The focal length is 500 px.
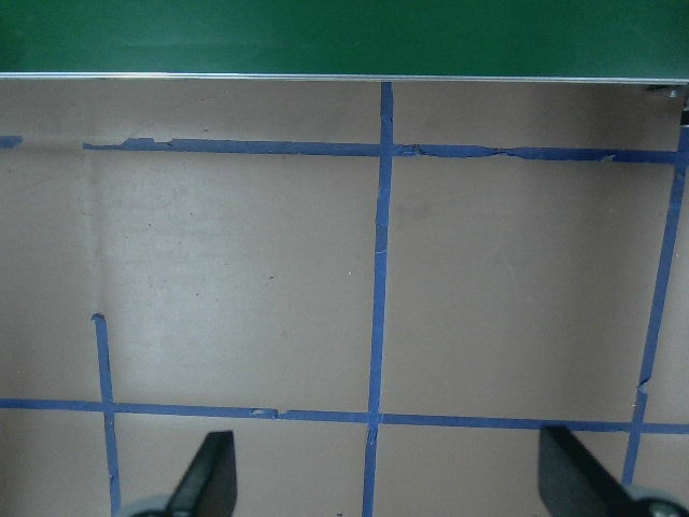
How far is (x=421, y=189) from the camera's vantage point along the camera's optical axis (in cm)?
41.4

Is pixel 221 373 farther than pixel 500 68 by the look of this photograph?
Yes

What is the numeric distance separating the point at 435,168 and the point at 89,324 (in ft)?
1.094

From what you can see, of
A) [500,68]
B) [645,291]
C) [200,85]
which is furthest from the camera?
[645,291]

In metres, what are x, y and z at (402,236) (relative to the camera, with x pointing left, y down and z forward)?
(-0.047, -0.019, 0.424)

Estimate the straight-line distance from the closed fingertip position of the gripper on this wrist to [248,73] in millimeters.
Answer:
257

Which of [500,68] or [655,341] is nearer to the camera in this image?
[500,68]

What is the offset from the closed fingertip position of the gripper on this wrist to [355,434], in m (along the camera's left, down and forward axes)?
(0.003, 0.106, 0.305)

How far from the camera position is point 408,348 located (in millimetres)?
445

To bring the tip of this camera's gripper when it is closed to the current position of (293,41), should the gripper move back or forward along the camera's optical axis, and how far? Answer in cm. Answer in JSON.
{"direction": "forward", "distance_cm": 16.6}

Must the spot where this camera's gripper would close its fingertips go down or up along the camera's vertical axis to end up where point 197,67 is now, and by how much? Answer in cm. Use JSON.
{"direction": "up", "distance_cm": 18.3}

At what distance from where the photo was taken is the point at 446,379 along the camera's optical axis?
451 millimetres

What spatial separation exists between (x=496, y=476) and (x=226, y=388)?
0.871ft

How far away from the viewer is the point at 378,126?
1.327 feet

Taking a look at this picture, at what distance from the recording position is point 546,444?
0.139 m

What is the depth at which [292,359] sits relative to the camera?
17.75 inches

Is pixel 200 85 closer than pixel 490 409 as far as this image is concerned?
Yes

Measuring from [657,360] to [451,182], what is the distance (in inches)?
9.59

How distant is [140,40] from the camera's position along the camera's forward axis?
0.328 metres

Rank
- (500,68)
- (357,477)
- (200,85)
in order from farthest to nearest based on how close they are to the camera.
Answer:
(357,477)
(200,85)
(500,68)

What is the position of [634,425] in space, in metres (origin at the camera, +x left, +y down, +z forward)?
(-0.263, 0.153, 0.455)

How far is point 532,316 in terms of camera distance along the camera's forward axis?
17.14 inches

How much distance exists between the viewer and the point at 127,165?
0.417 metres

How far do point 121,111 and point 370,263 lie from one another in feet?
0.787

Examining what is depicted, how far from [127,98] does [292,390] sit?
28.6cm

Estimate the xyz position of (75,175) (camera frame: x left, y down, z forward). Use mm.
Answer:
(227, -70, 420)

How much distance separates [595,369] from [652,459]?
109mm
